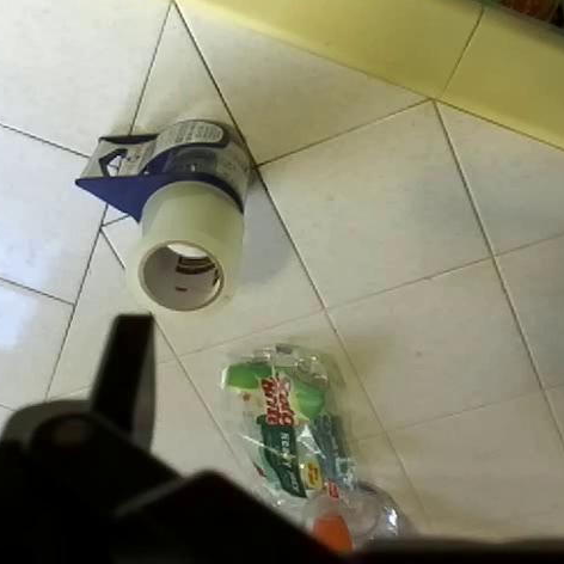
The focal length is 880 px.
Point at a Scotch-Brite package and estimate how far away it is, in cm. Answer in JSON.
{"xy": [280, 381], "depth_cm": 57.1}
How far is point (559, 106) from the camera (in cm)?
47.1
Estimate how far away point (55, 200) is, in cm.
55.1
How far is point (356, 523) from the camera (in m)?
0.637
